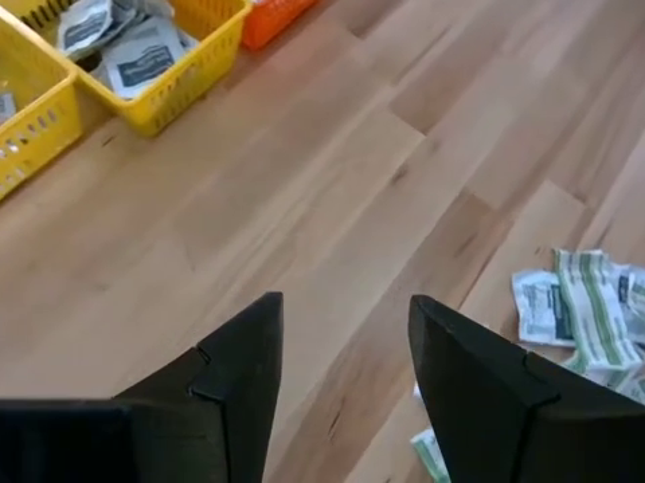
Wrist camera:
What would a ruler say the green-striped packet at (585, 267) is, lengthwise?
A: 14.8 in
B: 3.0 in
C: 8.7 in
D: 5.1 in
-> B
